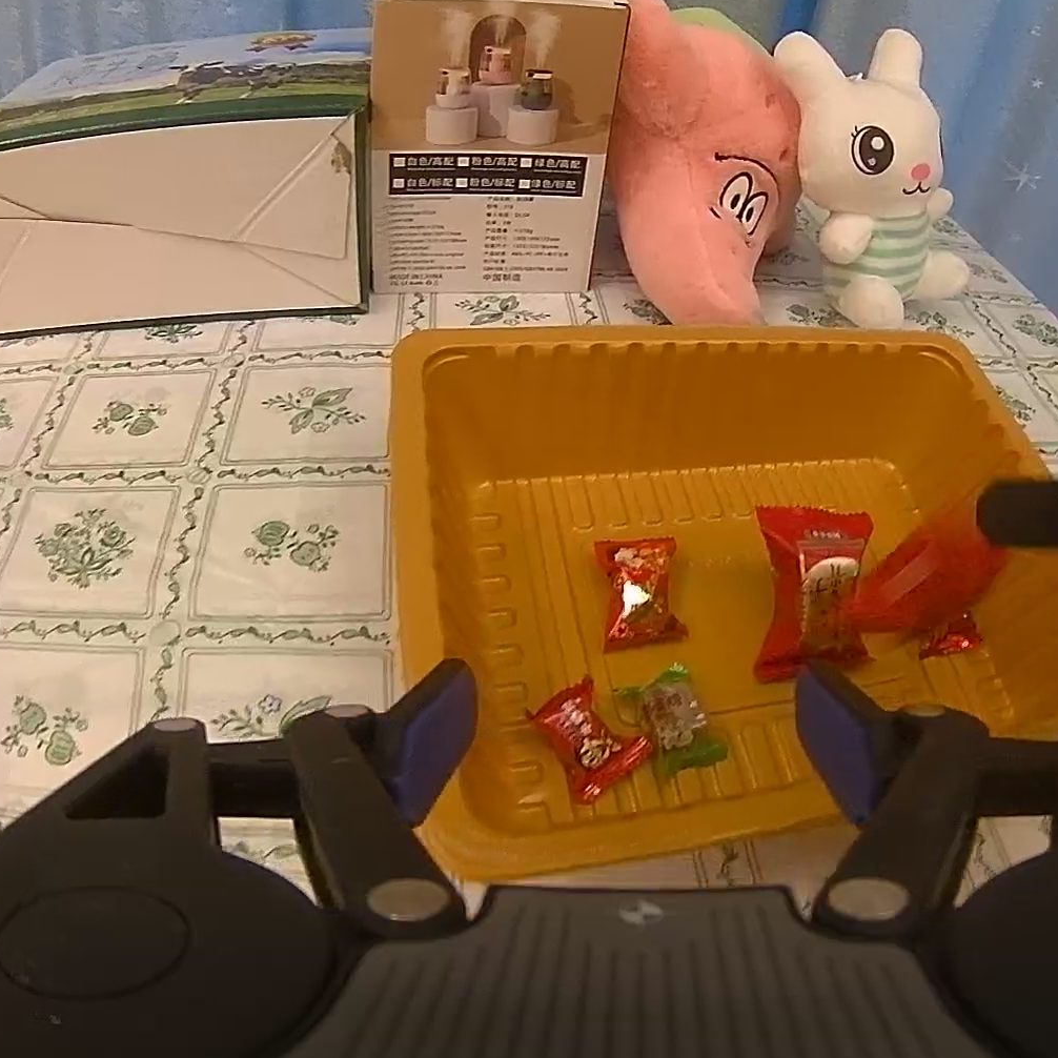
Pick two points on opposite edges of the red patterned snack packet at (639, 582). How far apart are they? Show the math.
True size ≈ 4.2 cm
Opposite edges: (636, 539), (645, 642)
Size in the image = √((645 - 636)² + (642 - 539)²) = 103 px
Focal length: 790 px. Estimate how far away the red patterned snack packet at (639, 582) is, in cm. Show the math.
Distance from the camera = focal length · true size / size in the image = 790 · 4.2 / 103 = 32.2 cm
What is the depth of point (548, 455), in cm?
34.6
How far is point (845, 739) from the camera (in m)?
0.108
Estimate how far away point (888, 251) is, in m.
0.462
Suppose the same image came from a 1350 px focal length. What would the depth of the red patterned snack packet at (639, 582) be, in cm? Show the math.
Distance from the camera = focal length · true size / size in the image = 1350 · 4.2 / 103 = 55.0 cm
